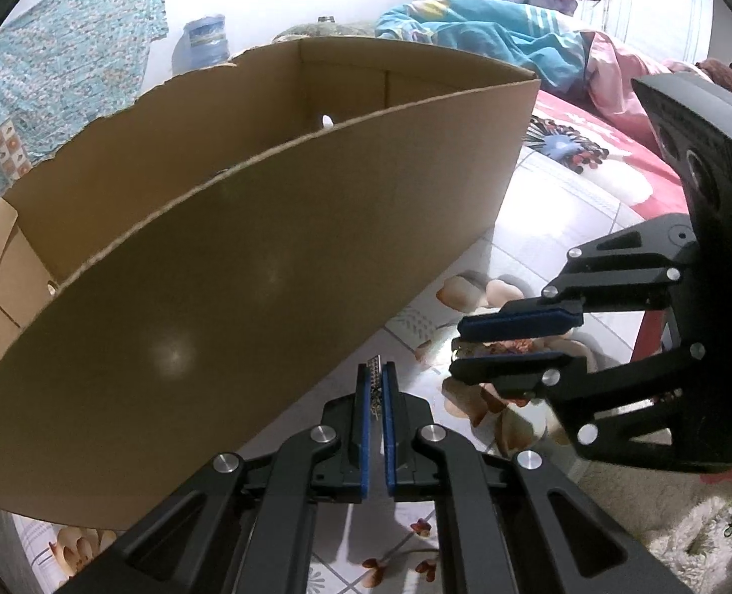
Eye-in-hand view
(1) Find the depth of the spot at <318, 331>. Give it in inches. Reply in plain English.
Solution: Measured from the camera, the spot at <318, 331> is 4 inches away.
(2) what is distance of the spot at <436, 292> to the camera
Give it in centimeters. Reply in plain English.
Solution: The estimated depth of the spot at <436, 292> from the camera is 17 centimeters.
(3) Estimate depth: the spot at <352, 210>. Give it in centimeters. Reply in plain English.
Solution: The camera sees the spot at <352, 210> at a depth of 8 centimeters.
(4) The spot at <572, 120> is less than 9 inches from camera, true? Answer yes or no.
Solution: no
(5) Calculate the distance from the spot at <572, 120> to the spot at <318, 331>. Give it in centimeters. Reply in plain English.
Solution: A string stretched from the spot at <572, 120> to the spot at <318, 331> would measure 46 centimeters.
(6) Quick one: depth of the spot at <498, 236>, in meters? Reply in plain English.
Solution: The depth of the spot at <498, 236> is 0.20 meters.
